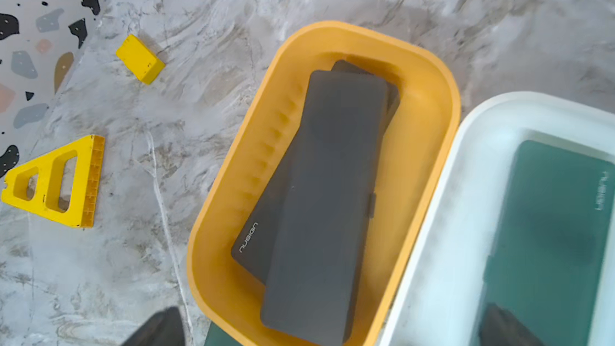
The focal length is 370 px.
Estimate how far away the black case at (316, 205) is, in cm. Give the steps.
Physical size ~ 6.8 cm
Opposite edges: (285, 200), (368, 215)
Size in the image = sqrt((368 - 285)**2 + (215 - 200)**2) = 84 px
Distance from the camera = focal length * physical size / size in the image = 370 * 6.8 / 84 = 30.0 cm
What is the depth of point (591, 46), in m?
0.33
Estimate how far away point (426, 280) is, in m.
0.30
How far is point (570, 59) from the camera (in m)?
0.33
